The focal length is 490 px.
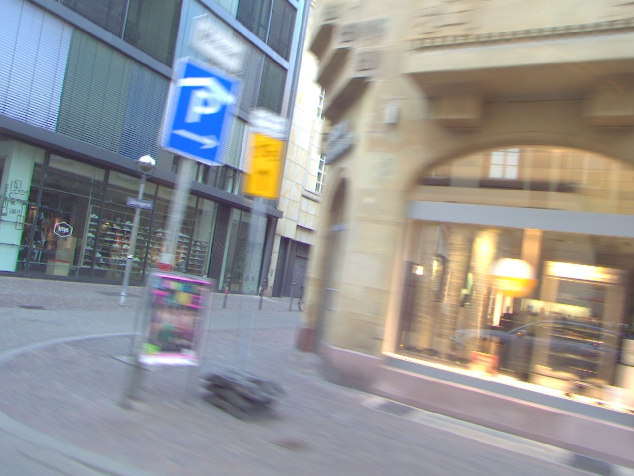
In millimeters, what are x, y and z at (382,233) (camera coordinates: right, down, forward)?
(914, -61, 6648)

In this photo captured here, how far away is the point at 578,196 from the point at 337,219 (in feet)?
13.1

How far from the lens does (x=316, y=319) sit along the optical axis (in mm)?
8789

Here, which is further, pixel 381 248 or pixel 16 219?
pixel 16 219

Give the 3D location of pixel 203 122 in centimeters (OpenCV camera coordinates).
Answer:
(-113, -111, 498)

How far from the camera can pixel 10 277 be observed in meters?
14.3

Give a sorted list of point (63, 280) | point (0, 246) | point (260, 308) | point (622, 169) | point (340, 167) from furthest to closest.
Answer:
1. point (260, 308)
2. point (63, 280)
3. point (0, 246)
4. point (340, 167)
5. point (622, 169)

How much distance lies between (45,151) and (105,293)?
4.46 m

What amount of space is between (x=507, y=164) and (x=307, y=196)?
2018 centimetres

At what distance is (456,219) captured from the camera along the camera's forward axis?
635cm

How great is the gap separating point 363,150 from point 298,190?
1914 centimetres

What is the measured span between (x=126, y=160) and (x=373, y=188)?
1200cm

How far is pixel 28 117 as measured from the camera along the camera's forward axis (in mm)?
14339

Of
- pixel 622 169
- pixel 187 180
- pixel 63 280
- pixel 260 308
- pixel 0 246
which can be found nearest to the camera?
pixel 622 169

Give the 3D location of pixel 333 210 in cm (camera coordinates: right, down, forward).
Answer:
(30, -47, 888)

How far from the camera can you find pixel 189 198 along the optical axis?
66.4ft

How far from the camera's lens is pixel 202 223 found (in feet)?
71.1

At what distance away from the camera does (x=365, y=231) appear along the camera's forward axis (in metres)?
6.78

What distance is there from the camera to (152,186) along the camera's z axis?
61.2ft

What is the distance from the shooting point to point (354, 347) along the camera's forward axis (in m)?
6.62

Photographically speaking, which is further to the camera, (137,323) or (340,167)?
(137,323)

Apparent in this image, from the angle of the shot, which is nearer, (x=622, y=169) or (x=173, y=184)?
(x=622, y=169)

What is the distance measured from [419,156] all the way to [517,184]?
2574 mm
